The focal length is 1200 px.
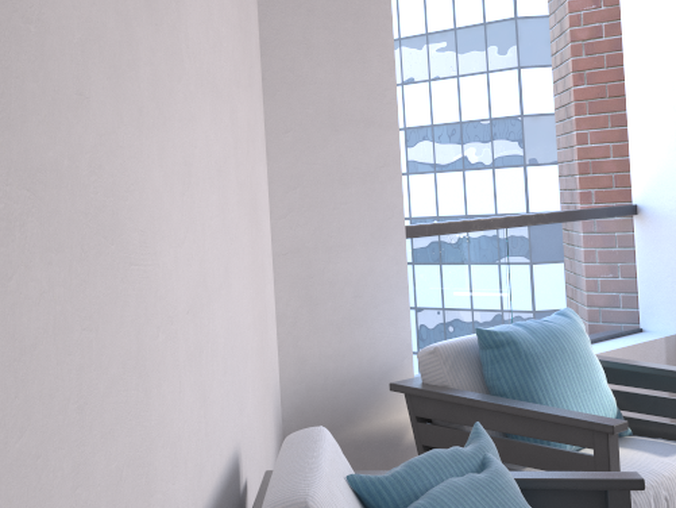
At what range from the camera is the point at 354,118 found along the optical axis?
3.84 metres

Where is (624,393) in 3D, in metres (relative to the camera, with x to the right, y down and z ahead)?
(0.95, 0.46, 3.98)

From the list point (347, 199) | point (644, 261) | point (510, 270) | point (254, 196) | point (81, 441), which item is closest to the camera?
point (81, 441)

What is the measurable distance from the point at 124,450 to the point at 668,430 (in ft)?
9.28

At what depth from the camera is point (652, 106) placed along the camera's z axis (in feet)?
18.0

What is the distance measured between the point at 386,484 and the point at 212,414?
38cm

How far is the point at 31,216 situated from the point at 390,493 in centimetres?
136

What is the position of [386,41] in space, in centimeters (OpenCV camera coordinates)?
(16, -71, 395)

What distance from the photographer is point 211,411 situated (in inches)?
83.4

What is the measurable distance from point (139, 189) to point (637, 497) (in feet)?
7.05

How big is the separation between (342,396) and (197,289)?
183cm

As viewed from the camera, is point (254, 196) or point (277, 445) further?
point (277, 445)

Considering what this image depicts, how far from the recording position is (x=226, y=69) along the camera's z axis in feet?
8.63

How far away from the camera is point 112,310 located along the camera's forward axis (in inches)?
53.7

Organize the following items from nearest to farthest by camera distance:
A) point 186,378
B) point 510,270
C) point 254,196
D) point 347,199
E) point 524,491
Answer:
1. point 186,378
2. point 524,491
3. point 254,196
4. point 347,199
5. point 510,270

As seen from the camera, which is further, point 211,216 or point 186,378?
point 211,216

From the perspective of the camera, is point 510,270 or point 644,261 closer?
point 510,270

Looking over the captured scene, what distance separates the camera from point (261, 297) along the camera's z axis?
3170 mm

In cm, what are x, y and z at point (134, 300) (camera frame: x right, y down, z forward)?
(-25, 6, 149)

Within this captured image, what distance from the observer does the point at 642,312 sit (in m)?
5.61

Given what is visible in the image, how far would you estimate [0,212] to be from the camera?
969mm

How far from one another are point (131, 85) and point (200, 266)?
59cm

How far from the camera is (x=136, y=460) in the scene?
146 centimetres
